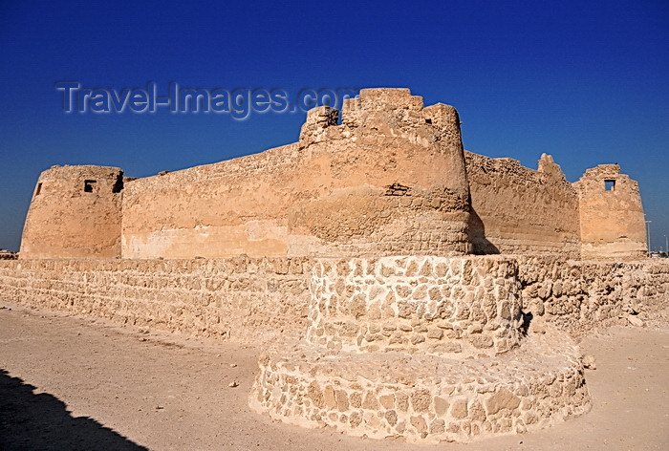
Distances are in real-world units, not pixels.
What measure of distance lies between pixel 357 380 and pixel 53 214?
1664 cm

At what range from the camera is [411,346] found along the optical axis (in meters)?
5.22

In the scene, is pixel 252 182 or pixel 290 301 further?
pixel 252 182

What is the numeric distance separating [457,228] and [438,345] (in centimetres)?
440

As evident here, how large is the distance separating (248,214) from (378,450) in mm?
10322

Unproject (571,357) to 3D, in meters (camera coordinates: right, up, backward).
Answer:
(2.52, -1.41, -5.48)

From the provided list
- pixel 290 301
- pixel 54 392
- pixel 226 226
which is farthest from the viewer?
pixel 226 226

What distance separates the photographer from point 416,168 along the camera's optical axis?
29.7 ft

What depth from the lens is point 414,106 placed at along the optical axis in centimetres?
923

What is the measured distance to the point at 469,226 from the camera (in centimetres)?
995

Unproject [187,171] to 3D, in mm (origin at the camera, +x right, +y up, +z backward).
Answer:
(-4608, 1696, -16172)

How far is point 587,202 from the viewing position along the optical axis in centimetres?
1759

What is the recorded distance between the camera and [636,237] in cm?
1781

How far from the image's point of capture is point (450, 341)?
204 inches

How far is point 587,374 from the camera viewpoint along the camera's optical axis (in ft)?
21.7

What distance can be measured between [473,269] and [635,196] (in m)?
15.9

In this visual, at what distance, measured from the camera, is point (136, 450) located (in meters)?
4.53

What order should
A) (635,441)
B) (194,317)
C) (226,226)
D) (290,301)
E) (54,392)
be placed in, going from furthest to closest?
(226,226) > (194,317) > (290,301) > (54,392) > (635,441)

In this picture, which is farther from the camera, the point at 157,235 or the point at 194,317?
the point at 157,235

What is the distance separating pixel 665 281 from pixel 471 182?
15.7 feet

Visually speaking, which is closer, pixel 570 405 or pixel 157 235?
pixel 570 405

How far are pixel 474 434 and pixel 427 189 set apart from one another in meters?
5.20

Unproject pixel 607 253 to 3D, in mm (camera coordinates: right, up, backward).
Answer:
(9166, -947, -17297)
